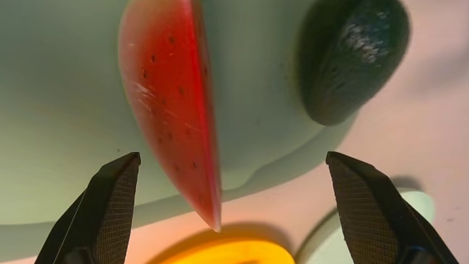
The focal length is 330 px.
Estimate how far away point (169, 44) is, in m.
0.14
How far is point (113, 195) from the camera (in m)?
0.10
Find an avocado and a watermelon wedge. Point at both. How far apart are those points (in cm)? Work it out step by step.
Avocado: at (355, 32), depth ≈ 17.3 cm
Watermelon wedge: at (163, 60), depth ≈ 14.3 cm
Gap across the image ≈ 10.0 cm
Depth gap = 17.3 − 14.3 = 3.0 cm
Total distance = √(gap across the image² + depth gap²) = √(10.0² + 3.0²) = 10.4 cm
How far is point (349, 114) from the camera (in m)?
0.21
